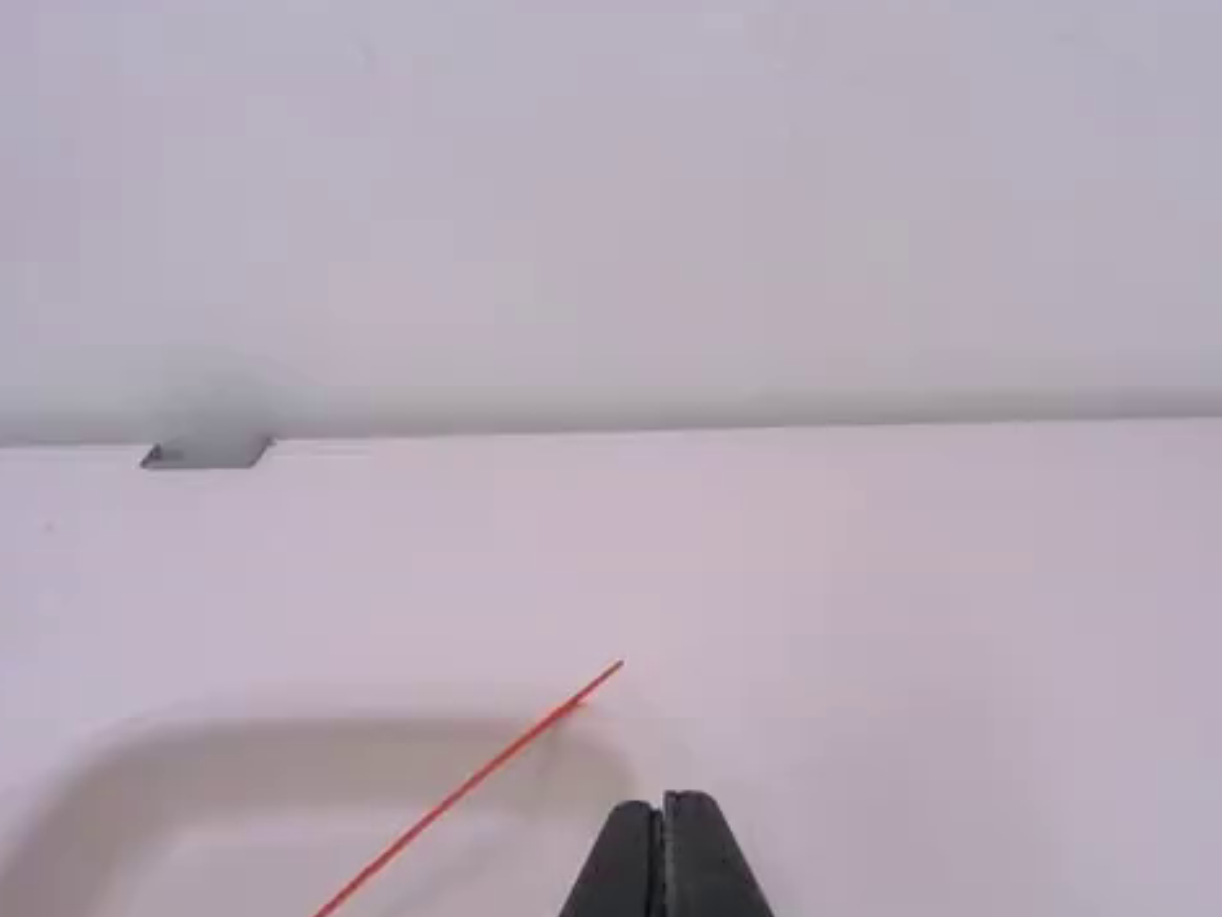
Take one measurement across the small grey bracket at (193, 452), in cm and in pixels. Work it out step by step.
True size: about 6.6 cm
Opposite edges: (145, 455), (264, 450)
Size in the image = sqrt((264 - 145)^2 + (455 - 450)^2) = 119 px
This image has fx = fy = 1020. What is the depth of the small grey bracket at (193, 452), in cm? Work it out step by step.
Depth = focal length * true size / size in the image = 1020 * 6.6 / 119 = 56.6 cm
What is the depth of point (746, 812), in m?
0.343
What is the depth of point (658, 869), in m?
0.077
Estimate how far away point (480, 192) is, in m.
0.534
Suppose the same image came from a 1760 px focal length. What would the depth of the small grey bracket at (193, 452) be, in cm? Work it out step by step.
Depth = focal length * true size / size in the image = 1760 * 6.6 / 119 = 97.6 cm
